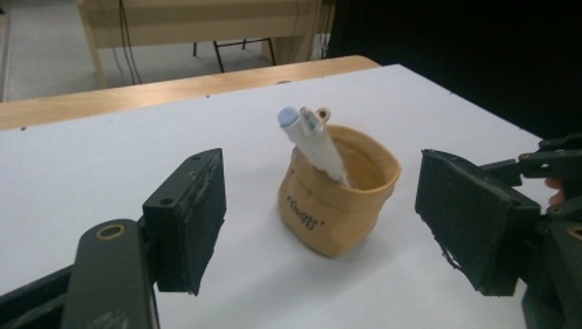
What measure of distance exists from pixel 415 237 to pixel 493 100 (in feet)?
2.911

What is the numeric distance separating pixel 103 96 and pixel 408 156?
0.413m

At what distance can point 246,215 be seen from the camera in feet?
0.851

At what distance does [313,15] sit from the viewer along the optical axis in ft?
5.585

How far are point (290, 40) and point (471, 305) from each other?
1.887m

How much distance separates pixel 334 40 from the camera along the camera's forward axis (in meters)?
1.455

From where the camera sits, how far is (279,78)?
1.713 ft

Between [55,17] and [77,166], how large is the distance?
3.036m

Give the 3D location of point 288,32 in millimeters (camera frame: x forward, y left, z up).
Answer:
(1760, 12, 785)

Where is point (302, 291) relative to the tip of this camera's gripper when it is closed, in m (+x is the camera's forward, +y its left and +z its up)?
(0.103, 0.001, -0.090)

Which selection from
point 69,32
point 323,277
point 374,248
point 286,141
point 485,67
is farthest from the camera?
point 69,32

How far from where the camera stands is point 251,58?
218.9 centimetres

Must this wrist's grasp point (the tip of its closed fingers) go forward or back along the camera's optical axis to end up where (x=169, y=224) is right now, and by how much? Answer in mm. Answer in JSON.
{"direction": "back", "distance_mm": 44}

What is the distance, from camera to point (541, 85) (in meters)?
0.818

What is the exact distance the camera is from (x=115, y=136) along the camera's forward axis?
318mm

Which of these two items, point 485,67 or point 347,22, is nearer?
point 485,67

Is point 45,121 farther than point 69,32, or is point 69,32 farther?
point 69,32

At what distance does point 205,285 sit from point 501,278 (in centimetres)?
18.5

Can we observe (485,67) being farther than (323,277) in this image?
Yes

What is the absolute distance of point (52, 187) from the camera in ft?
0.839

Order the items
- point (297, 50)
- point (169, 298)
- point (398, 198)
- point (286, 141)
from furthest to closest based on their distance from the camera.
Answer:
point (297, 50) > point (286, 141) > point (398, 198) > point (169, 298)

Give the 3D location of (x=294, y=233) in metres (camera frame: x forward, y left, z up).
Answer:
(0.251, -0.003, -0.058)

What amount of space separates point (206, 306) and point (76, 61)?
226.5 cm

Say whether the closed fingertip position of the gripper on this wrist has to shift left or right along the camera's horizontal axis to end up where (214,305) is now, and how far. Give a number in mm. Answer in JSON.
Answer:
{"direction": "left", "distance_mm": 61}

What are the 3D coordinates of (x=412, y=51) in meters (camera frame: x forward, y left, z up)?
(1.152, -0.472, 0.441)

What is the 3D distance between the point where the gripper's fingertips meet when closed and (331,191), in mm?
86

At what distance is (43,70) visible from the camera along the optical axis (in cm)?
173.0
